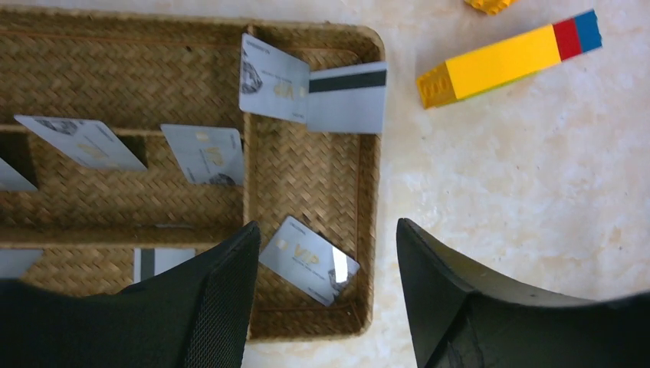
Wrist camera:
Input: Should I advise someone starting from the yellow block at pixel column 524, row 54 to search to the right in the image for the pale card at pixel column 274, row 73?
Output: no
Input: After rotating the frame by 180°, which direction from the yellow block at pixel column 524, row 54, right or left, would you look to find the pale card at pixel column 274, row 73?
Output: right
